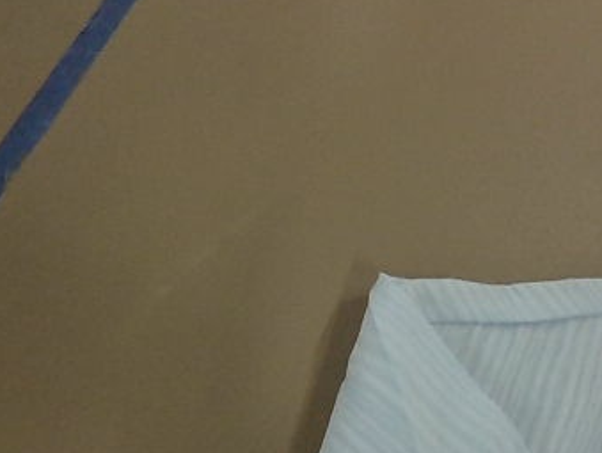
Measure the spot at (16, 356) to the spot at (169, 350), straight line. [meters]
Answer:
0.046 m.
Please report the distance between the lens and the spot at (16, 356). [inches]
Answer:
9.9 in.
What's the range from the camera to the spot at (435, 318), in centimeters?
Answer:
28.6 cm.
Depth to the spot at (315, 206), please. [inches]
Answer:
11.7 in.
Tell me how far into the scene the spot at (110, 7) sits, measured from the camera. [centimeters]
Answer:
31.4 cm.
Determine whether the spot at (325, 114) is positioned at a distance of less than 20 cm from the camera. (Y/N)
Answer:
N.
